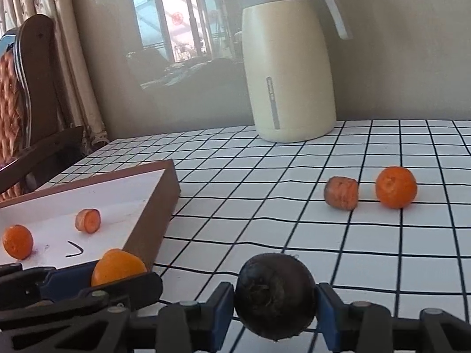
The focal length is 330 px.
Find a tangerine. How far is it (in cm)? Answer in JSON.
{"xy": [397, 187], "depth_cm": 27.7}
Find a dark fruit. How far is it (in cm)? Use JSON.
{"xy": [274, 297], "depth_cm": 13.0}
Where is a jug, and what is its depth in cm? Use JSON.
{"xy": [286, 62], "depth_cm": 43.2}
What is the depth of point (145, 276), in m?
0.169
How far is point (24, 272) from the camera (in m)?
0.144
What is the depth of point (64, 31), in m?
0.617
